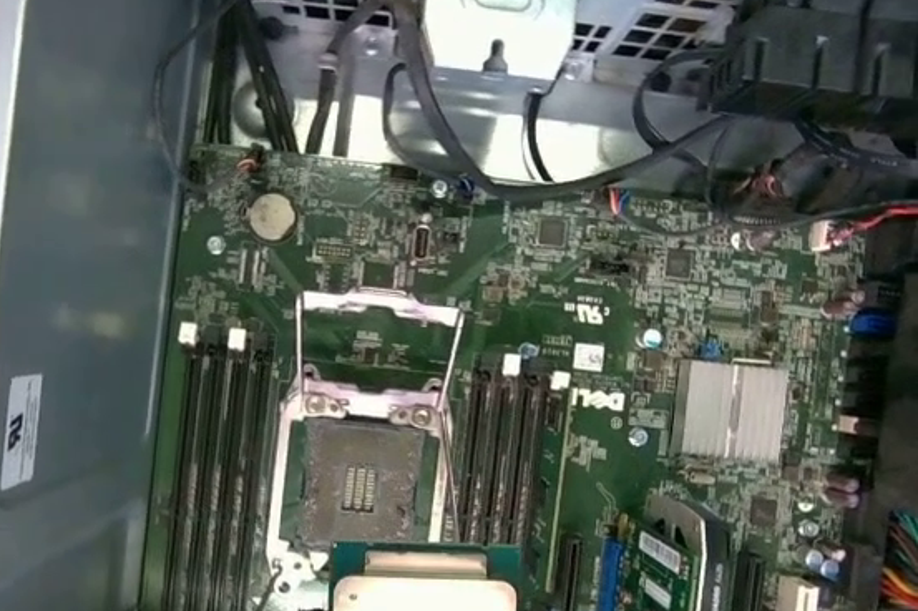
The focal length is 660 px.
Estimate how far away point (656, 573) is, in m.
0.249
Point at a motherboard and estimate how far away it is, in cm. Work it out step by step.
Pixel: (410, 361)
Edge pixels: (159, 409), (832, 471)
Apparent size = √((832 − 159)² + (471 − 409)²) = 676 px
Physical size ≈ 30.3 cm
Distance = focal length × physical size / apparent size = 660 × 30.3 / 676 = 29.6 cm
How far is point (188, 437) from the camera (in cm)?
28.7
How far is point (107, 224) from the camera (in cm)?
22.1
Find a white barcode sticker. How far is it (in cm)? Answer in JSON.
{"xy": [654, 548], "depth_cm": 25.3}
